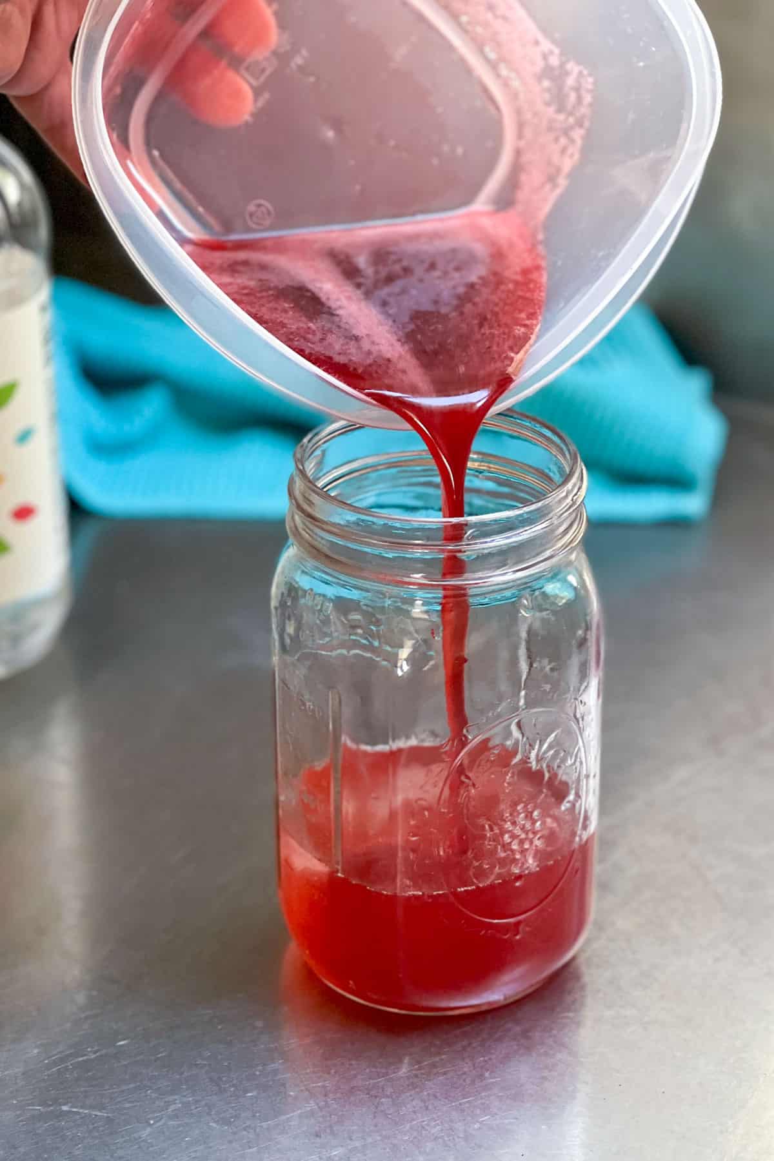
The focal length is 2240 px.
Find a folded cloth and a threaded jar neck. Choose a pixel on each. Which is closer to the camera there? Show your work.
Folded cloth: pixel (253, 432), depth ≈ 78.1 cm
Threaded jar neck: pixel (406, 521), depth ≈ 49.5 cm
Compare the depths: 49.5 < 78.1
Answer: threaded jar neck
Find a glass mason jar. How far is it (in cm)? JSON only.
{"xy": [375, 717], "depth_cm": 53.1}
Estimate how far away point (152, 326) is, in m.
0.780
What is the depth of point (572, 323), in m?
0.509
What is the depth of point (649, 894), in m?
0.577
